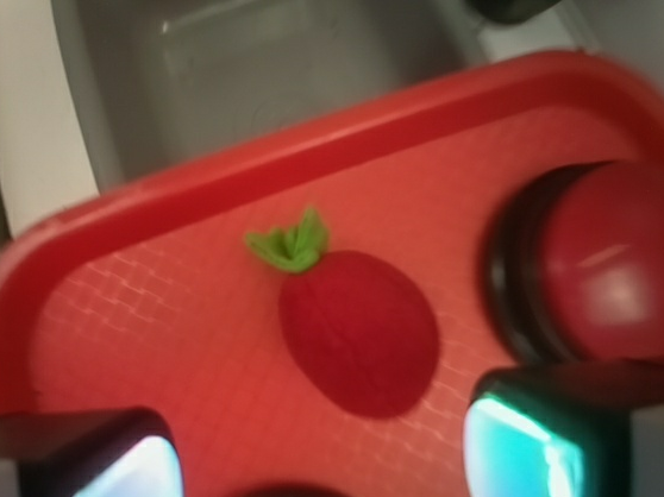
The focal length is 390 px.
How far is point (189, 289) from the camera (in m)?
0.148
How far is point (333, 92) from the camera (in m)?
0.209
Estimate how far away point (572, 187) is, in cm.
12.7
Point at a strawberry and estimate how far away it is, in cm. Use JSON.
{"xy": [358, 324], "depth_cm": 10.9}
